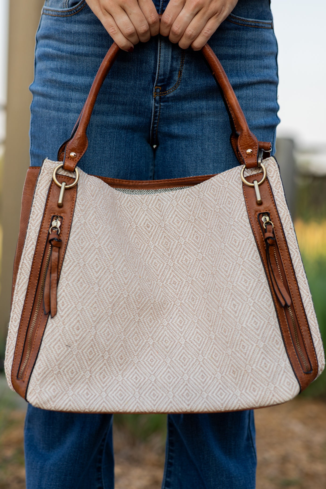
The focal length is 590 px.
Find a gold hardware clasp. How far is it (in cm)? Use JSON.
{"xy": [63, 184], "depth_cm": 71.7}
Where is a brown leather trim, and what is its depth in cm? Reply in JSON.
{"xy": [36, 284], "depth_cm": 70.1}
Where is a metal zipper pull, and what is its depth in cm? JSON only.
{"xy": [52, 267], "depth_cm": 69.7}
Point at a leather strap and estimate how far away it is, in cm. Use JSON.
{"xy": [229, 96], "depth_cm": 73.9}
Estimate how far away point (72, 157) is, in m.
0.723
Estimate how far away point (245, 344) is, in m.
0.687
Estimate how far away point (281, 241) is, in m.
0.713
